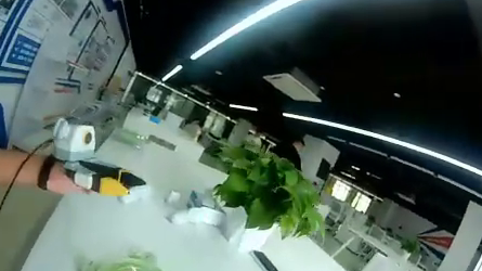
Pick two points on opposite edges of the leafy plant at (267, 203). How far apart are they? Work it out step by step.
True span ≈ 21.3 cm
Edge pixels: (260, 228), (282, 158)
Apparent span = √((282 - 260)² + (228 - 158)²) = 73 px
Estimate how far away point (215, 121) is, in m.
5.76
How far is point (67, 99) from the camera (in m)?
3.04
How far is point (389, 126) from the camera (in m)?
3.18
